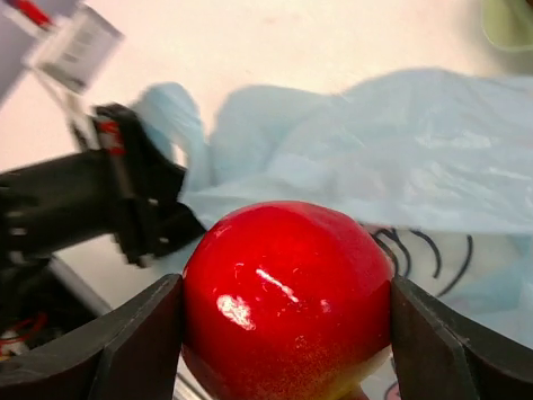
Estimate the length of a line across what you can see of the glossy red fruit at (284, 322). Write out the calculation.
Real span ≈ 6.1 cm
Edges: (186, 321), (389, 324)
Span in pixels = √((389 - 186)² + (324 - 321)²) = 203 px
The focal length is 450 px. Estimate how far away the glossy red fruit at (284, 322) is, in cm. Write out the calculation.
Depth = focal length · real span / span in pixels = 450 · 6.1 / 203 = 13.5 cm
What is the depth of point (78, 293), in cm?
41.6
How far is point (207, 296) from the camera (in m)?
0.13
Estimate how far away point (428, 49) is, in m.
0.38
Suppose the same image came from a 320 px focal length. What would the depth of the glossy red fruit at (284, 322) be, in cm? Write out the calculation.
Depth = focal length · real span / span in pixels = 320 · 6.1 / 203 = 9.6 cm
